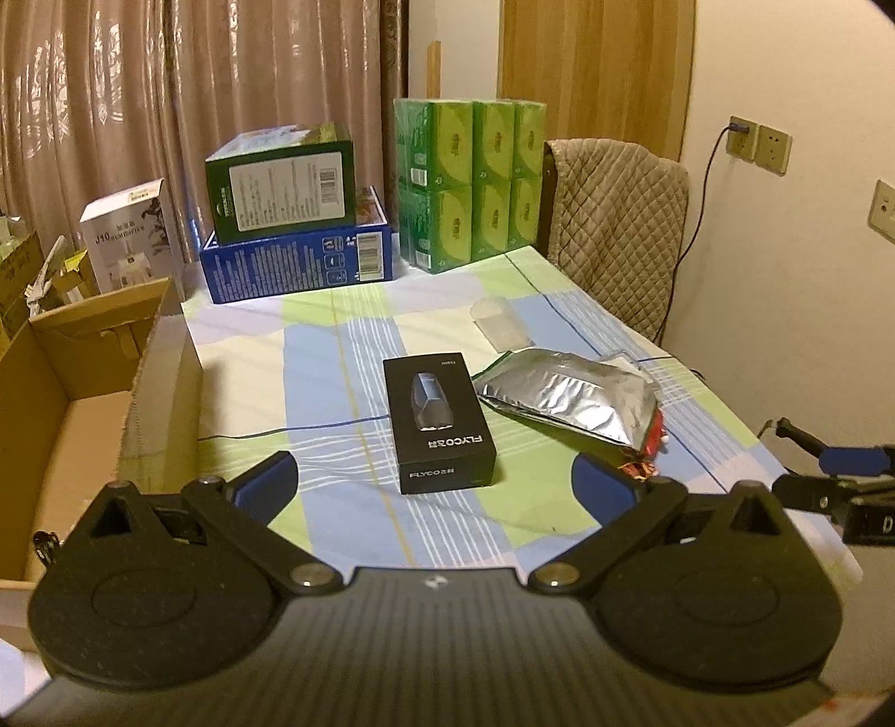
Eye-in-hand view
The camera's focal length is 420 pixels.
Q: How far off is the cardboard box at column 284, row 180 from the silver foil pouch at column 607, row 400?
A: 46.3 centimeters
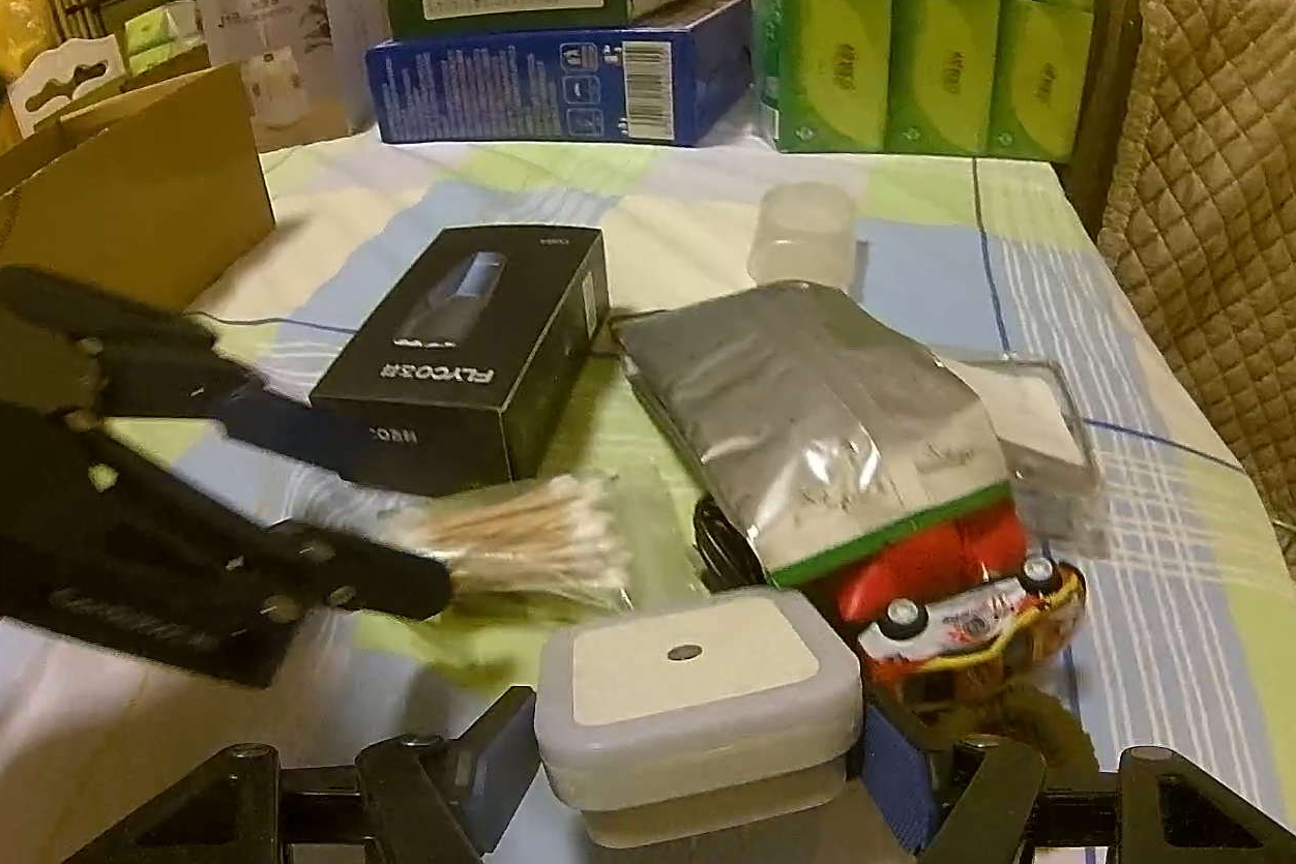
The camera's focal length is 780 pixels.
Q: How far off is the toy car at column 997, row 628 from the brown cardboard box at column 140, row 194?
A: 46.4 centimeters
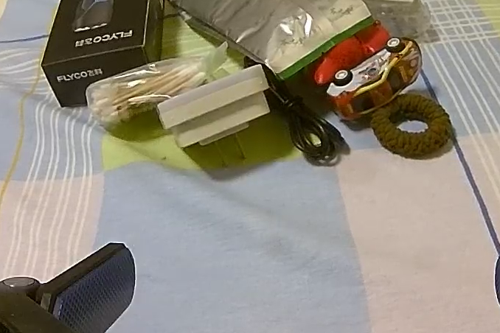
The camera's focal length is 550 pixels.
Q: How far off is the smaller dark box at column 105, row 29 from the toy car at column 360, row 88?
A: 19.1 centimeters
